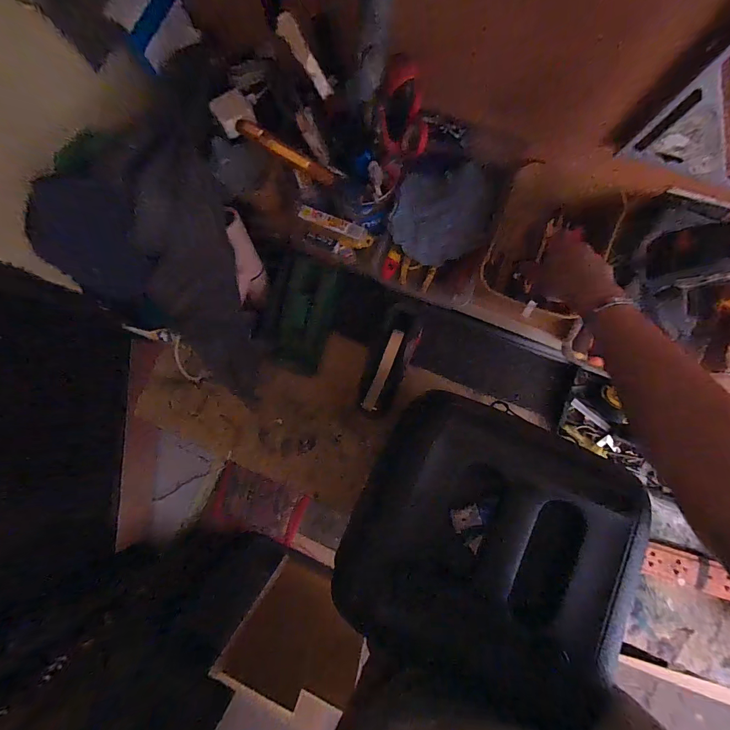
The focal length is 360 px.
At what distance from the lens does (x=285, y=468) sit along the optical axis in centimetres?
69.6

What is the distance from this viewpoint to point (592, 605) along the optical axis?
0.33 metres

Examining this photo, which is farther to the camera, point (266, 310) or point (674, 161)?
point (266, 310)

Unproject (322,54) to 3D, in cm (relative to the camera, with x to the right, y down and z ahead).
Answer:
(-5.3, -38.3, 44.7)

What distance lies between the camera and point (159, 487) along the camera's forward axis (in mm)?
1251

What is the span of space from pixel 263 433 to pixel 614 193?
0.68m

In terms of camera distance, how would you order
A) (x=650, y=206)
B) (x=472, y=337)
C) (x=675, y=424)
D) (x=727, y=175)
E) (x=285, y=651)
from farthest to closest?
1. (x=285, y=651)
2. (x=472, y=337)
3. (x=650, y=206)
4. (x=727, y=175)
5. (x=675, y=424)

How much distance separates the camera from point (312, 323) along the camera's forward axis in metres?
0.64

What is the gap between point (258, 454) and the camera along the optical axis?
0.72 m

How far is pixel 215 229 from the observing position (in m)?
0.48

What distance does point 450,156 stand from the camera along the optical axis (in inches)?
19.29

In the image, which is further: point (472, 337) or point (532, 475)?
point (472, 337)

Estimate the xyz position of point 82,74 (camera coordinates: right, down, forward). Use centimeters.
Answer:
(-35.1, -36.2, 45.0)

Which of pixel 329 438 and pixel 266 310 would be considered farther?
pixel 329 438

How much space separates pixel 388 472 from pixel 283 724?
790mm

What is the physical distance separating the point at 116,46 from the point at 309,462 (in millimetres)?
663

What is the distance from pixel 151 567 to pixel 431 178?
141.3 cm

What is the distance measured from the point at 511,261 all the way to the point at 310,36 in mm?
388

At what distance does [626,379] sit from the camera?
35.1 centimetres

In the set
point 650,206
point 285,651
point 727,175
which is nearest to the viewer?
point 727,175

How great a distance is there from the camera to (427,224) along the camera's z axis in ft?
1.73

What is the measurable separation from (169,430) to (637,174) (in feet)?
4.59

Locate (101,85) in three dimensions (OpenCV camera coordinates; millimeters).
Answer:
(-337, -357, 463)
